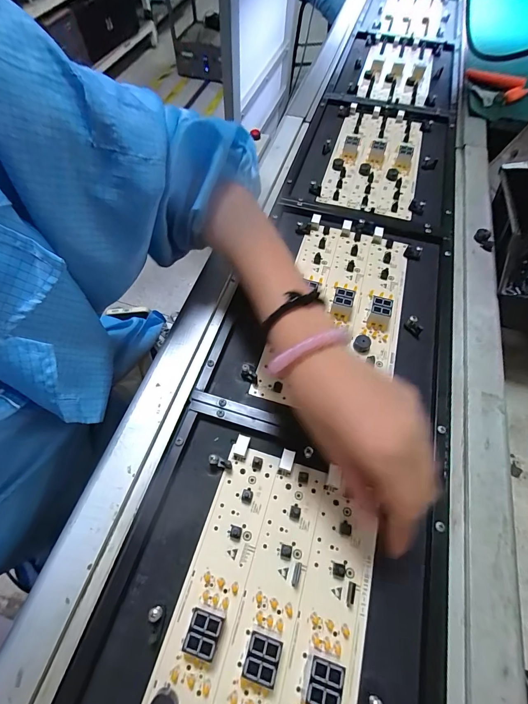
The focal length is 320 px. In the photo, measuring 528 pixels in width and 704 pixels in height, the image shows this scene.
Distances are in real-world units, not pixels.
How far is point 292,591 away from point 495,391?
0.253 m

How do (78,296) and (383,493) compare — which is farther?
(78,296)

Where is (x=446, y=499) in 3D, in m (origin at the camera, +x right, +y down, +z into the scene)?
(0.148, 0.121, 0.264)

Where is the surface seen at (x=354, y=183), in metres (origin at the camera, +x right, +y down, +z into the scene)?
(0.132, -0.245, 0.482)

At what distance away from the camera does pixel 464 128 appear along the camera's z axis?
563 mm

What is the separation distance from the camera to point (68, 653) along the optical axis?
0.217 m

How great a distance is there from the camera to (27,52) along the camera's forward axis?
183 millimetres

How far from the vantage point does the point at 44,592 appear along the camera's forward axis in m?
0.219

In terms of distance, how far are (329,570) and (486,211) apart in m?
0.488

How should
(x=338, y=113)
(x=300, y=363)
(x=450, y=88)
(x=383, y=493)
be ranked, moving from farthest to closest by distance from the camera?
1. (x=450, y=88)
2. (x=338, y=113)
3. (x=300, y=363)
4. (x=383, y=493)

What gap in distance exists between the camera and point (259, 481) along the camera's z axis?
10.72 inches

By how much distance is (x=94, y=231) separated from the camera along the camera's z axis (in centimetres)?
24.0

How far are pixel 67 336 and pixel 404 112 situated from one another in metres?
0.660

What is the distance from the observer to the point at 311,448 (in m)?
0.274

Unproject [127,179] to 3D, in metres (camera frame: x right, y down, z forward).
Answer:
(-0.098, -0.122, 0.231)

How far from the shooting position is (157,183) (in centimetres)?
23.9

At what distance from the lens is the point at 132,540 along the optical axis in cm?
24.7

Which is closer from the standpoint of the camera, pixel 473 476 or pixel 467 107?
pixel 473 476

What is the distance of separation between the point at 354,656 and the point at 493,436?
0.205m

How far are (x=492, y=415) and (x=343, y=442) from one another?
0.191 metres

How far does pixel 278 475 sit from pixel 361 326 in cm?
18.4

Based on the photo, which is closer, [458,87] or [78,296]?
[78,296]

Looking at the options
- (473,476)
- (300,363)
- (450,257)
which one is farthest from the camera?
(450,257)
